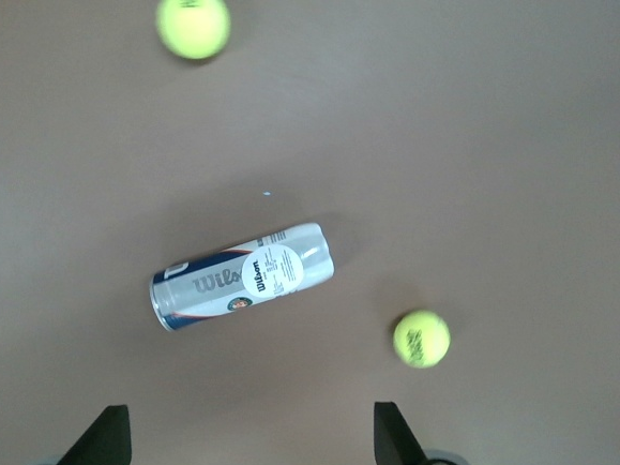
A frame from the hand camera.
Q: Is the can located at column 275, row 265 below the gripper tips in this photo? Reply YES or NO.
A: NO.
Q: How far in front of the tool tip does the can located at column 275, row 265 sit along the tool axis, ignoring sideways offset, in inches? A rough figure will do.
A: About 12 in.
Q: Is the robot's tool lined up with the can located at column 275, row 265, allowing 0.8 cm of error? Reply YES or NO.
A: NO.
